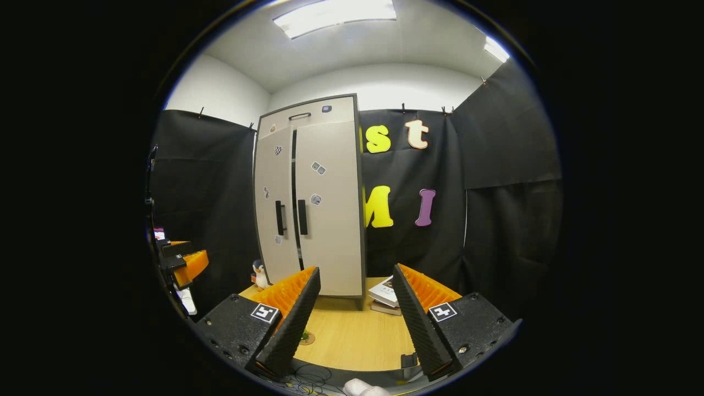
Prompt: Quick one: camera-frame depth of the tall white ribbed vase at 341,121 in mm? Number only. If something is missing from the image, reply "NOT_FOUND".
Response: NOT_FOUND

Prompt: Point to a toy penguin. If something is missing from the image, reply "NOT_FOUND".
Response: 259,274

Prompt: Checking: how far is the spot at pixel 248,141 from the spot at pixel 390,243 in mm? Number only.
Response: 1254

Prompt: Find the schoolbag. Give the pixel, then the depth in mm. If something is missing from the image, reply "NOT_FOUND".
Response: NOT_FOUND

